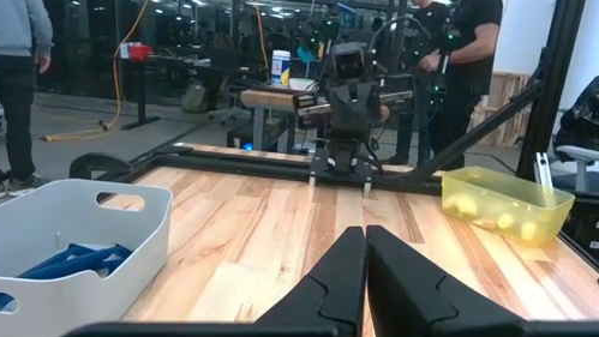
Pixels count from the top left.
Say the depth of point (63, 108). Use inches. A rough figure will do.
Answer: 174 in.
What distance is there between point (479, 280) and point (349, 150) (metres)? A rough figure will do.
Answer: Best guess: 0.34 m.
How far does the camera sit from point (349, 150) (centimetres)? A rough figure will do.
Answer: Somewhere near 74 cm.
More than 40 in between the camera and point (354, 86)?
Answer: nope
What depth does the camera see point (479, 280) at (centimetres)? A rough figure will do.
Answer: I'd estimate 48 cm.
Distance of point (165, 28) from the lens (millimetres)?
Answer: It's about 4144 mm away.
